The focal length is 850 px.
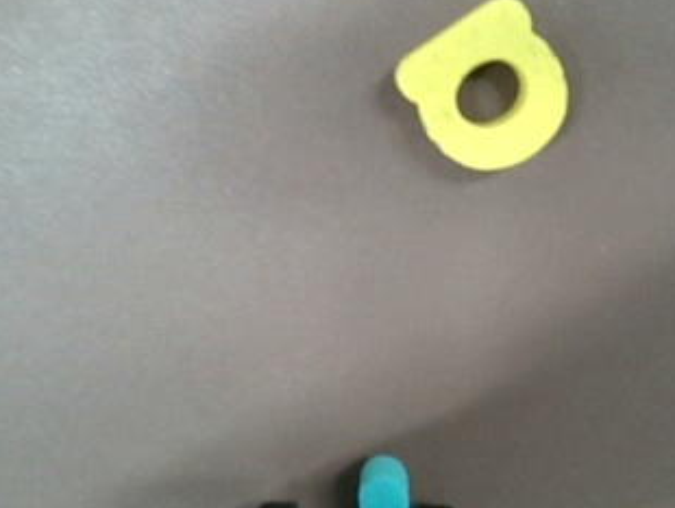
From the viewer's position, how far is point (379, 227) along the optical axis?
5.96 inches

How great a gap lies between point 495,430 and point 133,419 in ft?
0.23

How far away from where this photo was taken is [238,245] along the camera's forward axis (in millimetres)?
154

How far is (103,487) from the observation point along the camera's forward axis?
0.17 meters

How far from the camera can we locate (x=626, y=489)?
0.522 ft

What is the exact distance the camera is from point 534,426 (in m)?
0.16

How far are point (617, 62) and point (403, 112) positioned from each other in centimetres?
3.8

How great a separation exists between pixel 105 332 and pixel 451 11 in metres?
0.09

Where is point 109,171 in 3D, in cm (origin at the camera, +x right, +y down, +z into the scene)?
(-4.0, -1.5, 15.3)

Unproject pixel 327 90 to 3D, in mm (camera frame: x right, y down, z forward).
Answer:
(-1, -28, 147)

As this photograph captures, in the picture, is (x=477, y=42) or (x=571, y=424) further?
(x=571, y=424)

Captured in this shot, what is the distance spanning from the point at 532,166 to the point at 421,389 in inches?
1.82

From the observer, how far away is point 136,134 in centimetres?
15.1

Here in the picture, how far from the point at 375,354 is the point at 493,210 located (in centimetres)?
3.4

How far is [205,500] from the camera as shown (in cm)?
16.6

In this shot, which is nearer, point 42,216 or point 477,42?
point 477,42

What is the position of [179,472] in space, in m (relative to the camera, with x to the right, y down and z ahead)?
(-0.030, 0.042, 0.165)

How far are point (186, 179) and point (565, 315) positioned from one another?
73 mm

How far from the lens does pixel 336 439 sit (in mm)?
161

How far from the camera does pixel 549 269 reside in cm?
15.1

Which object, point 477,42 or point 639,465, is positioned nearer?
point 477,42
